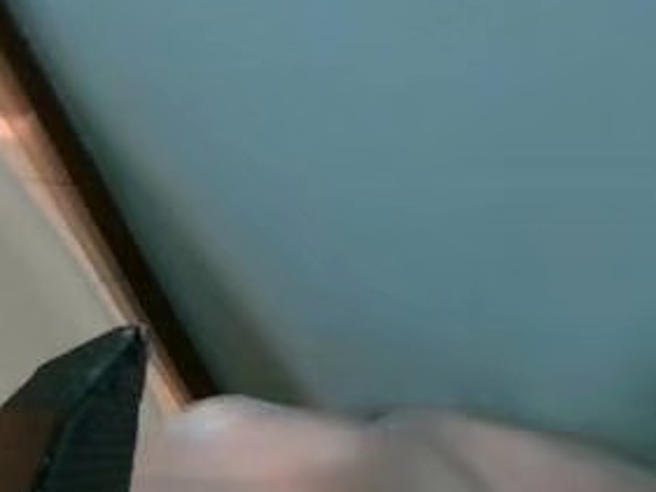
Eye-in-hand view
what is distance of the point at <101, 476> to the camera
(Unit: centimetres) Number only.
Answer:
9.0
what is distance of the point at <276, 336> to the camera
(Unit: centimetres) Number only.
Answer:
29.6
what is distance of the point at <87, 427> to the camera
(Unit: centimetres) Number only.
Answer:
8.8
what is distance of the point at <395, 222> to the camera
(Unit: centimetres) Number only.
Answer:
22.7
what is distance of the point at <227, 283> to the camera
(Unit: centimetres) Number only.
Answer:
28.9
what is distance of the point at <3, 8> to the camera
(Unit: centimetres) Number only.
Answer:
24.8
